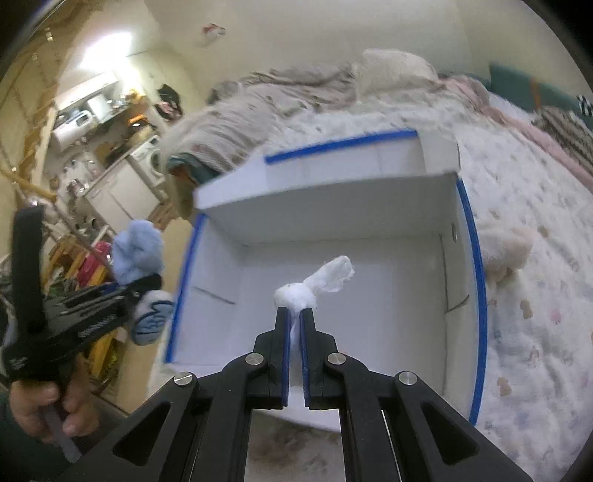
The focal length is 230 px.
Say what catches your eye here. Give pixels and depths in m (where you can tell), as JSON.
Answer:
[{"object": "small white soft toy", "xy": [315, 286], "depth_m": 0.144}, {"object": "cream plush", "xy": [508, 248]}]

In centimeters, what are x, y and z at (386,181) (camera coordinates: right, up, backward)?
(9.3, 7.7, -20.9)

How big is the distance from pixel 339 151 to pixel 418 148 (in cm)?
16.2

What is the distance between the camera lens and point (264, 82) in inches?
46.64

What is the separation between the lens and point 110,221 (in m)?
1.860

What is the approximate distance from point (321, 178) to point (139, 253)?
37.0 centimetres

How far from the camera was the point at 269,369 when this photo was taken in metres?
0.077

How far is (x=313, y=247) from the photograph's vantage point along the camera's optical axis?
1.155ft

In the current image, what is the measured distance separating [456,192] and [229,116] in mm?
771

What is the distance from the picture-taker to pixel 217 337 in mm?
326

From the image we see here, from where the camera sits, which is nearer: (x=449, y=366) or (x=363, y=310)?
(x=449, y=366)

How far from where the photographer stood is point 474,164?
0.405m

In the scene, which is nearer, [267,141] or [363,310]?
[363,310]

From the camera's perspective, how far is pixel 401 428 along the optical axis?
49 millimetres

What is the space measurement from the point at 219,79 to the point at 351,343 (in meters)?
1.874

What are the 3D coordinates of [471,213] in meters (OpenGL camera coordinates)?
(0.158, 0.039, -0.156)

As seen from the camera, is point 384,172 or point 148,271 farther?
point 384,172

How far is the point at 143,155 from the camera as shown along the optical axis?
86.91 inches
